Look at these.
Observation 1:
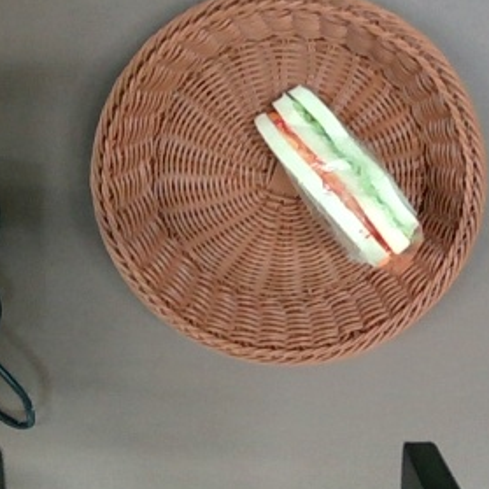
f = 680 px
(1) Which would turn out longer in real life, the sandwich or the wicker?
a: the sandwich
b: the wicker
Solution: b
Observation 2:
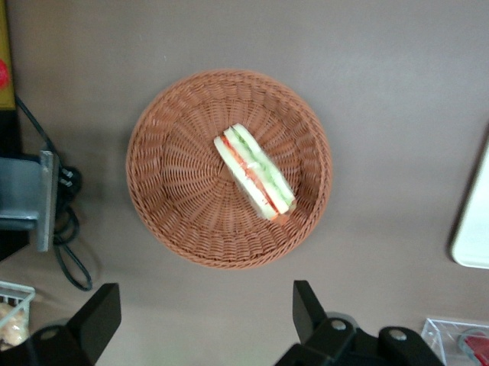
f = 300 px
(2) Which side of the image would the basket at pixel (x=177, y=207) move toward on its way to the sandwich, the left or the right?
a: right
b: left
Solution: a
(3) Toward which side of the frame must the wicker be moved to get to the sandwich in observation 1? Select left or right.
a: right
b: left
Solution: a
